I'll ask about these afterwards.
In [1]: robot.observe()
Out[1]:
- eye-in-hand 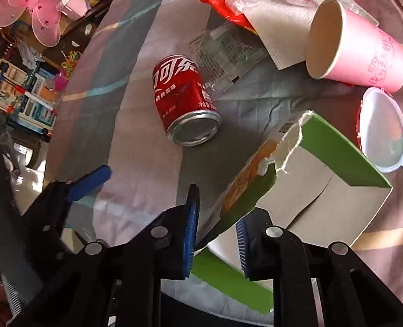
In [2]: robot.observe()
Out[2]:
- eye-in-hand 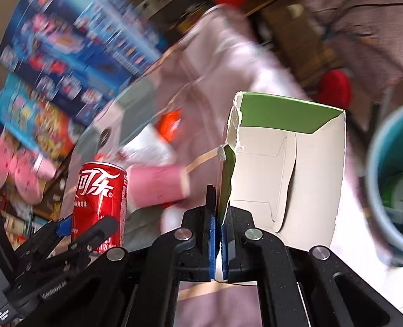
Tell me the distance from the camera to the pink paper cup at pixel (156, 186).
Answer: About 314 millimetres.
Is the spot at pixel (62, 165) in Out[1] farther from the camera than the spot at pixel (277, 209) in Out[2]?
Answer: Yes.
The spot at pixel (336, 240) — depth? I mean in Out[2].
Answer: About 180 millimetres.
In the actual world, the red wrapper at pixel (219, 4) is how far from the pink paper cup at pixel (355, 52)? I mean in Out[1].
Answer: About 150 millimetres.
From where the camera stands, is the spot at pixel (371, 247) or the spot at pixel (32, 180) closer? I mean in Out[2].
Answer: The spot at pixel (371, 247).
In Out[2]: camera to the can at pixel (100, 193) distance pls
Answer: About 187 millimetres.
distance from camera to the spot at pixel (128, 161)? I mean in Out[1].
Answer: About 281 millimetres.
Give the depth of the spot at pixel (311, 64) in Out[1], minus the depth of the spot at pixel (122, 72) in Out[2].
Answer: -431 millimetres.
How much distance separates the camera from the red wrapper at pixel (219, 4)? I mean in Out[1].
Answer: About 182 millimetres.
